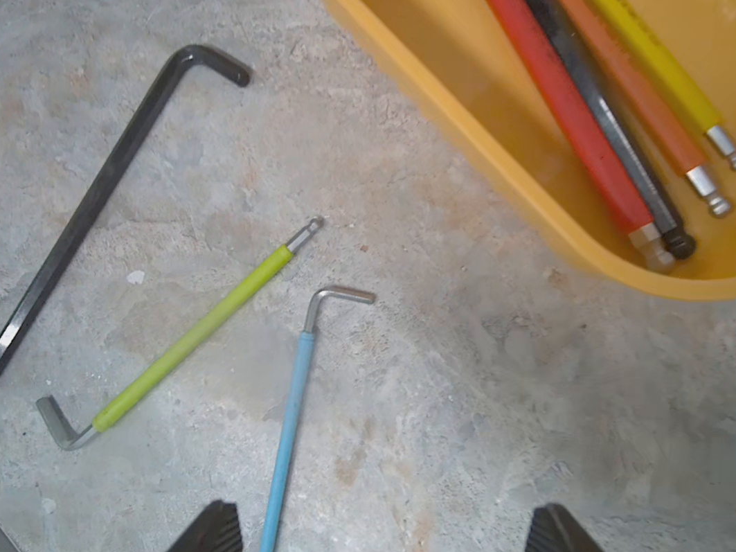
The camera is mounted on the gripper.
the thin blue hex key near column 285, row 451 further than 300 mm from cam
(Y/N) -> N
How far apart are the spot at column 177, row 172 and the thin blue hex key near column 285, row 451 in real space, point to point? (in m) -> 0.143 m
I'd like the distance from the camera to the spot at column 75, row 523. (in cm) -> 24.1 cm
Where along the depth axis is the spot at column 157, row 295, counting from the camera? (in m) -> 0.243 m
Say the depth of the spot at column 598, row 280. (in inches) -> 7.9 in
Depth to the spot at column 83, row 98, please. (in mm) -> 263 mm
